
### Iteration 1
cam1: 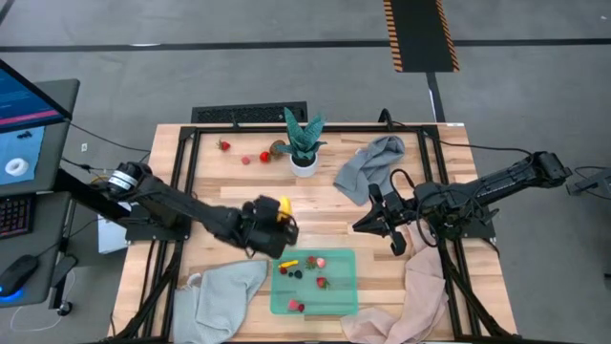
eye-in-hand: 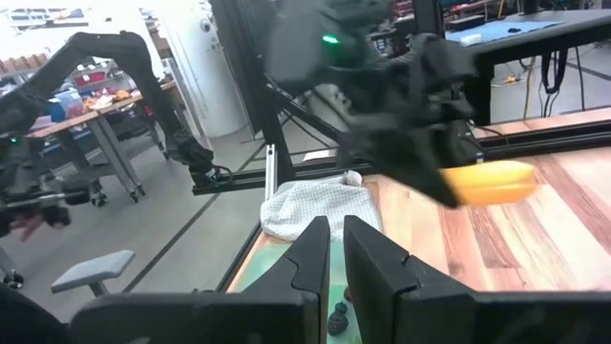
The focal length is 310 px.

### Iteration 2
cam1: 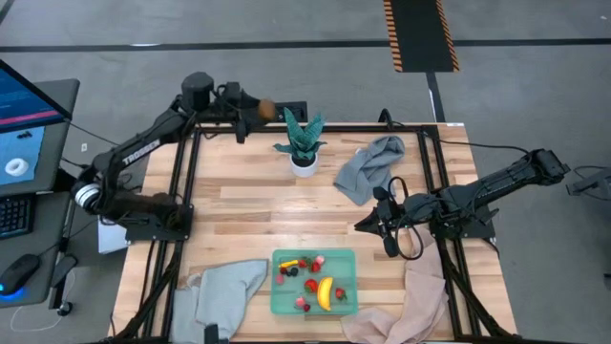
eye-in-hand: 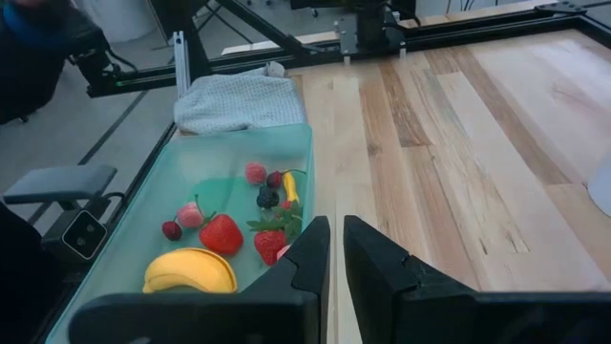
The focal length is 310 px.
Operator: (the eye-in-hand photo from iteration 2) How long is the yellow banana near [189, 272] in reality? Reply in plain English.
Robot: Around 8.3 centimetres, longest side.
